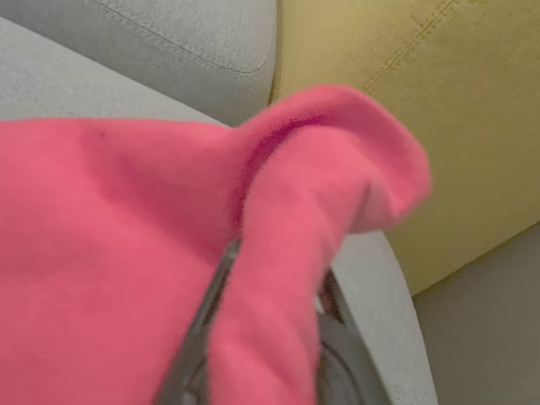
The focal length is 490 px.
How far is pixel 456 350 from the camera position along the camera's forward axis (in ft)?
2.01

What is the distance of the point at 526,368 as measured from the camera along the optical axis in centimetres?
53.2

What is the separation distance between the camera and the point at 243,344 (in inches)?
2.78

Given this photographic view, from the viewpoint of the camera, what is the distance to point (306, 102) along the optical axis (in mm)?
104

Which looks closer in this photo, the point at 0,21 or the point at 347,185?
the point at 347,185

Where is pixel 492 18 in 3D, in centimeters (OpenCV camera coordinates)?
(17.4, -14.4, 38.5)

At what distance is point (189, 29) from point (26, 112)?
247 millimetres

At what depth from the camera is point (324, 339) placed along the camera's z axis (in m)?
0.07

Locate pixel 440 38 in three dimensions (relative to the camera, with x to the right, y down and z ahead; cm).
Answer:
(14.0, -13.5, 40.6)

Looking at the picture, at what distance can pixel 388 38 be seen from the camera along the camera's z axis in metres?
0.43

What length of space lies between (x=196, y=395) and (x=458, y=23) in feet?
1.33

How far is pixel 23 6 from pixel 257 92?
230mm

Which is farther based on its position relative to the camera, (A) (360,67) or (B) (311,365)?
(A) (360,67)

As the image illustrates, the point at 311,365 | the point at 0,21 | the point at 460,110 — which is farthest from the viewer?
the point at 460,110

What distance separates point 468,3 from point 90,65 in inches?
11.45

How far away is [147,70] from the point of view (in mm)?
461

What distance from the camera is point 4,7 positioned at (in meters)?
0.41

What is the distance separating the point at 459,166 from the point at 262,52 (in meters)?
0.24

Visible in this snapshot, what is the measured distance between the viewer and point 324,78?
497mm

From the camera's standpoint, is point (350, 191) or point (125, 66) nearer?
point (350, 191)

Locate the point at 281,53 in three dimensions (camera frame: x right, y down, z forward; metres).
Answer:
(0.014, -0.178, 0.590)

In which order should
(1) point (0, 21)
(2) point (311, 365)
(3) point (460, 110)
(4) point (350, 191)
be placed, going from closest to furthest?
1. (2) point (311, 365)
2. (4) point (350, 191)
3. (1) point (0, 21)
4. (3) point (460, 110)

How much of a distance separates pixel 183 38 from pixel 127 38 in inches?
2.05
